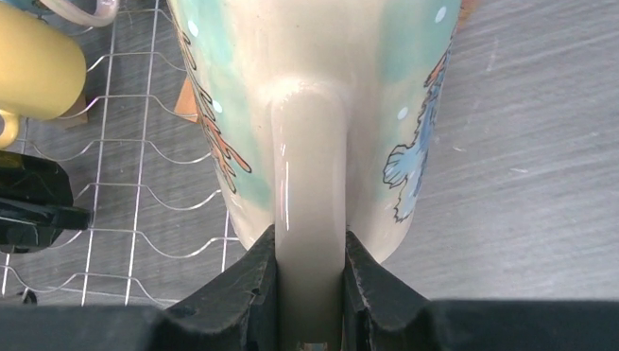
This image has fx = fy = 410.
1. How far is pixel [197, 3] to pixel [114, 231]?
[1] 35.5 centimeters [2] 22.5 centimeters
[1] 35.5 centimeters
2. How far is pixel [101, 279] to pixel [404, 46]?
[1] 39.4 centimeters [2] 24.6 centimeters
[1] 39.4 centimeters
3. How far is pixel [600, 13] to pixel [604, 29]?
1.4 centimeters.
